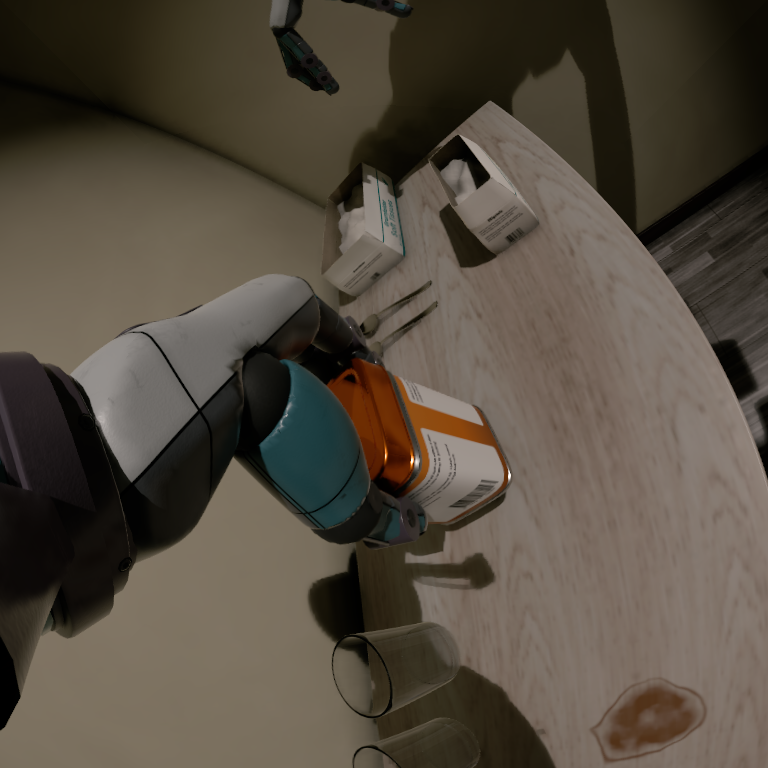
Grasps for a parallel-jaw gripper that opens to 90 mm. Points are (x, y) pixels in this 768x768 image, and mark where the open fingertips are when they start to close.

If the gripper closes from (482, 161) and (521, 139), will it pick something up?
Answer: No

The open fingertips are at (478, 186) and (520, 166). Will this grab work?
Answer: Yes

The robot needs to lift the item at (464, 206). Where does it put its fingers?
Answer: [[484, 180], [504, 161]]

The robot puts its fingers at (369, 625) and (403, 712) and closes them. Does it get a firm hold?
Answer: Yes

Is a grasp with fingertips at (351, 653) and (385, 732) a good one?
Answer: No

